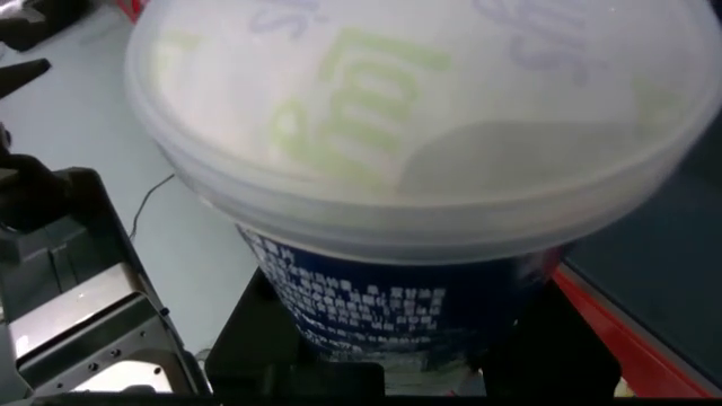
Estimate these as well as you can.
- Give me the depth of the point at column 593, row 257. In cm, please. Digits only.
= 27
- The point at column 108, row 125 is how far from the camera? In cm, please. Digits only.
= 169
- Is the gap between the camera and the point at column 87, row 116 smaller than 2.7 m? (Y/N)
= Y.
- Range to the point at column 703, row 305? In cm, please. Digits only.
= 24
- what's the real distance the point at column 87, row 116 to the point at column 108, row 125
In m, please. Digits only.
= 0.15
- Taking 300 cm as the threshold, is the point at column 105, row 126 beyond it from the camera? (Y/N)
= N.
